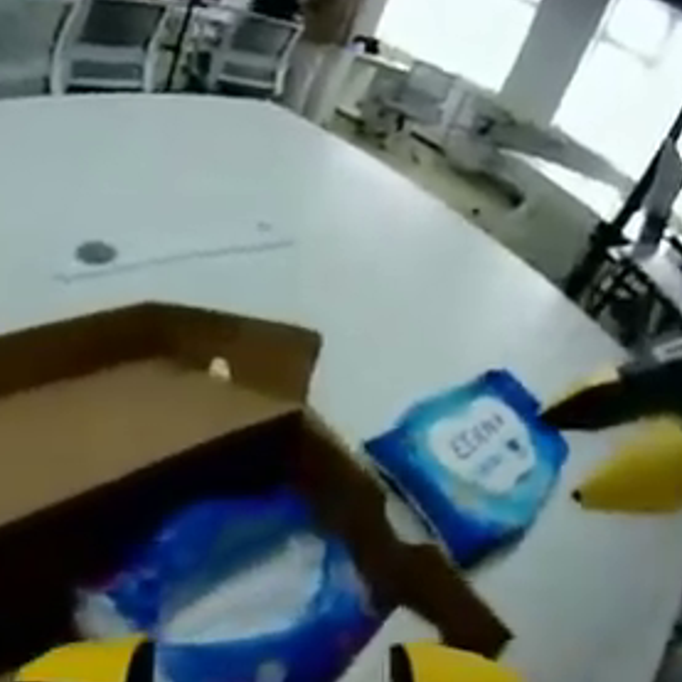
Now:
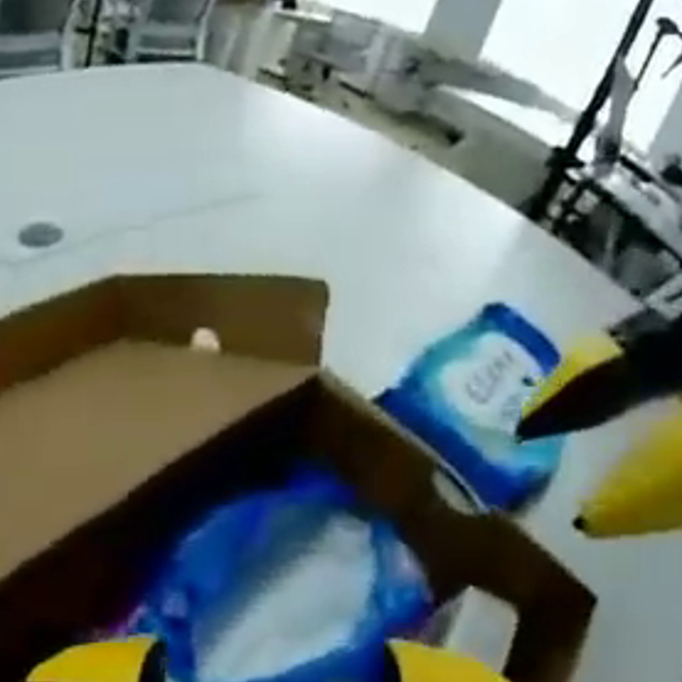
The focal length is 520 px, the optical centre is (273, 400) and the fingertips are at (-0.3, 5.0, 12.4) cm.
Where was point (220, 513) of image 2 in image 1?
[200, 509]
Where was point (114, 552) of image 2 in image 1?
[109, 523]
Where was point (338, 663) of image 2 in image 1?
[272, 646]
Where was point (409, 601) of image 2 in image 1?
[346, 609]
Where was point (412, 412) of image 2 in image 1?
[396, 458]
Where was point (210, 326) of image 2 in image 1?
[224, 357]
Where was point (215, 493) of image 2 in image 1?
[198, 492]
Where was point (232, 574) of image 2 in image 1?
[201, 560]
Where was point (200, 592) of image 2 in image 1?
[173, 569]
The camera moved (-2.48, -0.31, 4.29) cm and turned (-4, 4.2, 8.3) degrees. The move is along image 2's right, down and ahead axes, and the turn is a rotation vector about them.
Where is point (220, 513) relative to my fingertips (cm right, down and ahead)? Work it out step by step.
Same point in image 1: (200, 509)
Lens distortion: small
With the camera's turn undone = (200, 509) rotated by (4, -4.2, -8.3) degrees = (176, 485)
Disparity in x = 176 - 220 = -44 px
Pixels from centre = 176 - 273 = -97 px
Depth = (focal length × move right - pixels from centre × move ahead) / disparity = (520 × (-2.48) - (-97) × 4.29) / (-44) = (-1289.6 - (-416.13)) / (-44) = -873.47 / (-44) = 19.9 cm
Right of the camera = (x - centre x) × depth / focal length = (220 - 273) × 19.9 / 520 = -2.0 cm
Down from the camera = (y - centre y) × depth / focal length = (513 - 400) × 19.9 / 520 = 4.3 cm
Offset = (right, down, depth) - fingertips = (-2.0, 4.3, 19.9) - (-0.3, 5.0, 12.4) = (-1.7, -0.7, 7.5) cm
Between the fingers? no
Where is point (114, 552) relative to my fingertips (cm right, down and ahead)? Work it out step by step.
Same point in image 1: (109, 523)
Lens distortion: significant, but it mostly cancels in the depth
With the camera's turn undone = (109, 523) rotated by (4, -4.2, -8.3) degrees = (86, 513)
Disparity in y = 513 - 552 = -39 px
Pixels from centre = 513 - 400 = 113 px
Depth = (focal length × move down - pixels from centre × move ahead) / disparity = (520 × (-0.31) - 113 × 4.29) / (-39) = (-161.2 - 484.77) / (-39) = -645.97 / (-39) = 16.6 cm
Right of the camera ≈ -5.4 cm
Down from the camera ≈ 5.2 cm
Offset = (right, down, depth) - fingertips = (-5.4, 5.2, 16.6) - (-0.3, 5.0, 12.4) = (-5.1, 0.2, 4.2) cm
Between the fingers? no
